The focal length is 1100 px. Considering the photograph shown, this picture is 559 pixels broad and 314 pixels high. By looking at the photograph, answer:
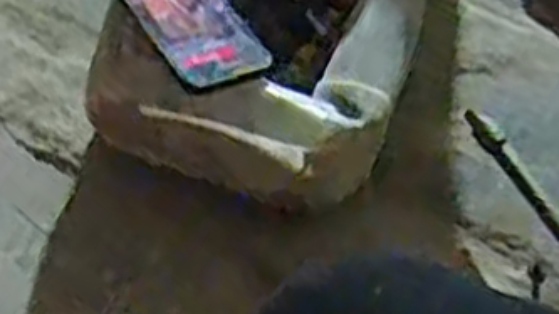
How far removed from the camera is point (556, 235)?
34.79 inches

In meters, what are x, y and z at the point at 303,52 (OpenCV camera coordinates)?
(0.021, -0.092, 0.981)

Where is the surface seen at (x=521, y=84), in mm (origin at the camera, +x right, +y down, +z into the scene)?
(212, -64, 996)

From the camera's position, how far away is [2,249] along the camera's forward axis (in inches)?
34.06

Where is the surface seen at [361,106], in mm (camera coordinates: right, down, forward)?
(58, -36, 794)

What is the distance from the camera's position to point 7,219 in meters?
0.88

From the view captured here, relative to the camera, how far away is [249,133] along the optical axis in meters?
0.80

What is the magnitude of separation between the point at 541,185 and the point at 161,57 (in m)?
0.34

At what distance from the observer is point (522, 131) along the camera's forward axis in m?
0.95

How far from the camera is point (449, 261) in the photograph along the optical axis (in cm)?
90.5

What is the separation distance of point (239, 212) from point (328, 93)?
143mm

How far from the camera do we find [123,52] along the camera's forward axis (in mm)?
798

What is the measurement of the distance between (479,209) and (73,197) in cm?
33.4

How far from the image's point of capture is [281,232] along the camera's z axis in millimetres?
891

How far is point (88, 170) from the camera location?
0.91 m
